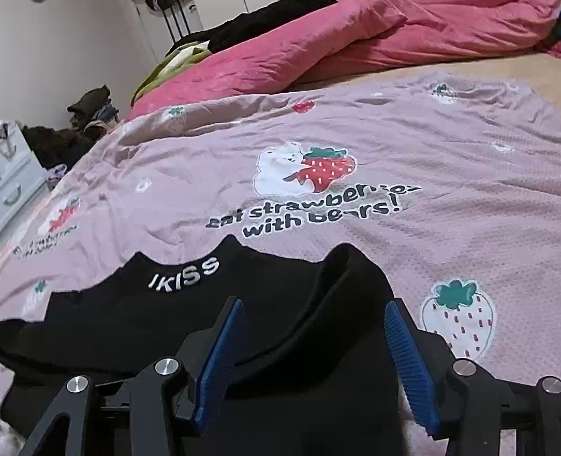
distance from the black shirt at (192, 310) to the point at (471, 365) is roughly 26cm
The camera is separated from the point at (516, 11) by 64cm.
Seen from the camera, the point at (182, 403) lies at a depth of 7cm.
